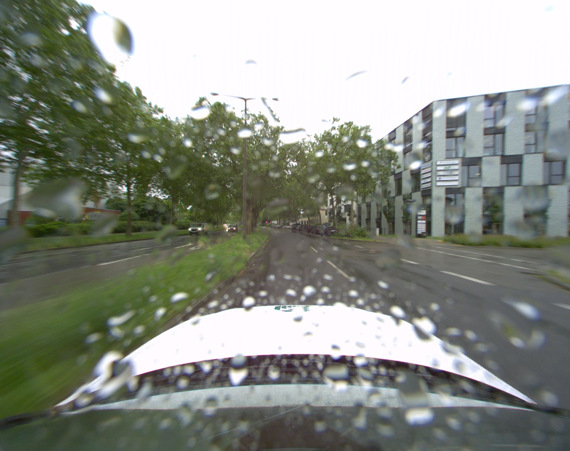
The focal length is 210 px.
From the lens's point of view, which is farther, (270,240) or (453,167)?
(453,167)

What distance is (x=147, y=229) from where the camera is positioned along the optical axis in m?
39.3

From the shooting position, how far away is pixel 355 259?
9.60 metres

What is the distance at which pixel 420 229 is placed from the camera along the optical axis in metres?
24.6

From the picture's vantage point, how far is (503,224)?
26294mm

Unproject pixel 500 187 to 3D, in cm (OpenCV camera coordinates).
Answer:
(2594, -442, 2618)

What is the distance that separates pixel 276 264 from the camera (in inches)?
328

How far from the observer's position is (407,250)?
504 inches

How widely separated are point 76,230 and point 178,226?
95.4 feet

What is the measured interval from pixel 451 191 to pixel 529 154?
29.6ft

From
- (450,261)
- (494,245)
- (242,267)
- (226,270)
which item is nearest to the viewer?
(226,270)

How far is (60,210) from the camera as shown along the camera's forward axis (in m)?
29.0

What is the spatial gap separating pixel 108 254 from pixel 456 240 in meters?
24.7

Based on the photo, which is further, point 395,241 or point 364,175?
point 364,175

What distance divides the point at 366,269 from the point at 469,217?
92.6 feet

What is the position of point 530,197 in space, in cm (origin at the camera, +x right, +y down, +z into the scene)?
(2947, -326, 2600)

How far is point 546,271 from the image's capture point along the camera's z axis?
22.0ft

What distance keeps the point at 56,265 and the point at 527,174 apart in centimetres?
4172

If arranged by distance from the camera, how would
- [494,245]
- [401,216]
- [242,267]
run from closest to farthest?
[242,267] < [494,245] < [401,216]

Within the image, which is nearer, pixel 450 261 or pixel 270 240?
pixel 450 261

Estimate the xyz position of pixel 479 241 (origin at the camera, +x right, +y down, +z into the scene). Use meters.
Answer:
(15.12, 1.34, 16.91)

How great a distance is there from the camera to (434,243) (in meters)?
17.4

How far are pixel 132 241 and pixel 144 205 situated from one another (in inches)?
1158
